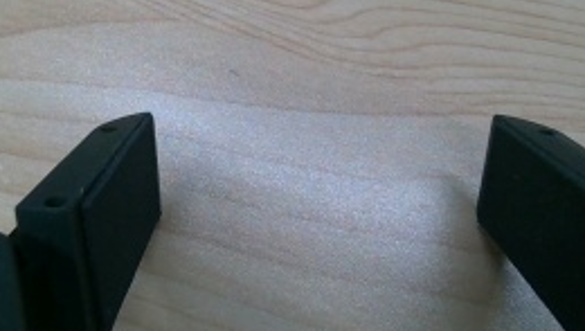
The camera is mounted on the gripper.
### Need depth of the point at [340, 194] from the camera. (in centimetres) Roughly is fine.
I'd estimate 11 centimetres.

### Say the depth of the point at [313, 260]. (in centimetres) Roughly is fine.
About 10 centimetres.

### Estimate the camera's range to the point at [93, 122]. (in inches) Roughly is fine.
Its depth is about 4 inches.

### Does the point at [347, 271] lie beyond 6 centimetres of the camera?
yes

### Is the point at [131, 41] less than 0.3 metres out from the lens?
yes

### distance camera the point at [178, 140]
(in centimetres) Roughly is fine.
Roughly 11 centimetres.

